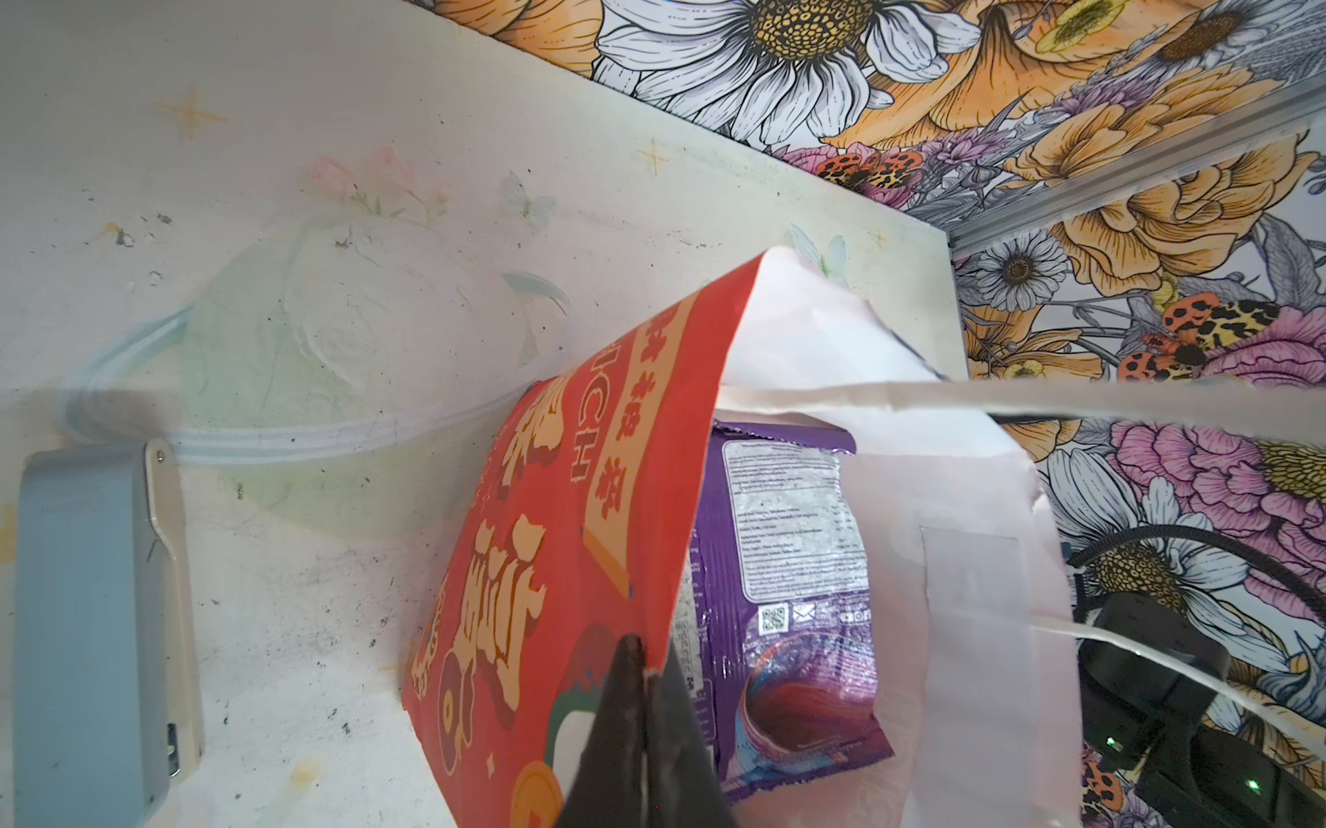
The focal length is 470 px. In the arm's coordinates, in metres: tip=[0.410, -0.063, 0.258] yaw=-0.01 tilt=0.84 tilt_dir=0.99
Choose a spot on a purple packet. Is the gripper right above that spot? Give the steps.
Purple packet: pixel (771, 625)
Where the gripper would land: (447, 561)
Gap right in the image ~ 0.092 m
Gap up in the image ~ -0.014 m
Image right, in the arm's axes = (cos(yaw), sin(yaw)) = (cos(-0.01), sin(-0.01)) = (1.000, -0.010)
Image up, in the arm's axes = (-sin(yaw), cos(yaw)) = (0.010, 1.000)
Move = gap right * image right + gap up * image up = 0.092 * (1.000, -0.010) + (-0.014) * (0.010, 1.000) = (0.092, -0.015) m
New position = tip + move = (0.410, -0.063) + (0.092, -0.015) = (0.502, -0.078) m
Length of the move = sqrt(0.092**2 + (-0.015)**2) = 0.093 m
Lined up (within 0.02 m)? 0.093 >= 0.02, so no
